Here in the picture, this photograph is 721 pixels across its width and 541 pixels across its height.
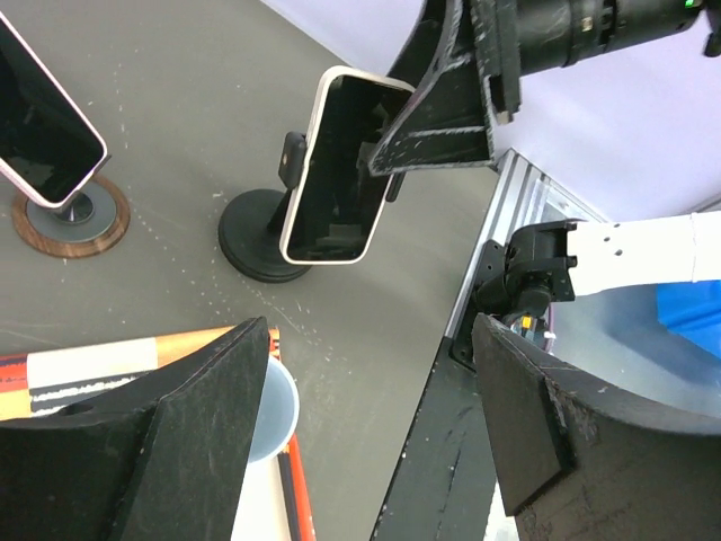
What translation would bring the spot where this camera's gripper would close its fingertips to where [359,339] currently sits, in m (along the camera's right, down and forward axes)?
(-0.008, 0.057, 0.341)

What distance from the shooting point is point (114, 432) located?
6.2 cm

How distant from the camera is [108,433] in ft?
0.199

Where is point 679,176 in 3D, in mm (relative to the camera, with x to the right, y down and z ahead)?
(506, -153, 702)

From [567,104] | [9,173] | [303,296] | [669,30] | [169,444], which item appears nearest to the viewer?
[169,444]

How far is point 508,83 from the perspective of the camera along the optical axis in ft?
0.833

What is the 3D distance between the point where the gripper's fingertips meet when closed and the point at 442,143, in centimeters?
16.1

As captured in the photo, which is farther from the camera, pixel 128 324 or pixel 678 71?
pixel 678 71

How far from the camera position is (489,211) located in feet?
2.198

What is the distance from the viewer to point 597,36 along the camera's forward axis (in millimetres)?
254

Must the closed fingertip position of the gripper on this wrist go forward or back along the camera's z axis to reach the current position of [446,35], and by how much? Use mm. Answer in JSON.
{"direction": "forward", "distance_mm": 72}

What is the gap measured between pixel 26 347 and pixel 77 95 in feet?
0.906

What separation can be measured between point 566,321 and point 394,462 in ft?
1.124

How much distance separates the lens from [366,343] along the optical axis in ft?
1.614

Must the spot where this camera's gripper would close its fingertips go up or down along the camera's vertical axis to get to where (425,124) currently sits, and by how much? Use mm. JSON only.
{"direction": "up", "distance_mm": 106}

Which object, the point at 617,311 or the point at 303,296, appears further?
the point at 617,311

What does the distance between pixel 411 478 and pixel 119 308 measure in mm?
329

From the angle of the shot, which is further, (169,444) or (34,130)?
(34,130)

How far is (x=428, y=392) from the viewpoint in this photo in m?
0.498

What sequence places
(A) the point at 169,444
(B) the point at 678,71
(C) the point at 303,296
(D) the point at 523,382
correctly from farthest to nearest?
(B) the point at 678,71
(C) the point at 303,296
(D) the point at 523,382
(A) the point at 169,444

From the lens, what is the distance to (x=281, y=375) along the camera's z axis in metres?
0.343

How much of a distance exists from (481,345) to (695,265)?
1.241 ft

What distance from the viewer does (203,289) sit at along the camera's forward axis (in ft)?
1.444

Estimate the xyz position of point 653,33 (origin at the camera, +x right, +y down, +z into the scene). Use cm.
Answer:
(16.8, -13.9, 25.4)

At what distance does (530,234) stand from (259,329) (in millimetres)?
407

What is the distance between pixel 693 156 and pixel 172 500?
0.828 metres

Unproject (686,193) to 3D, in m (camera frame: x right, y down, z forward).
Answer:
(0.529, -0.129, 0.719)
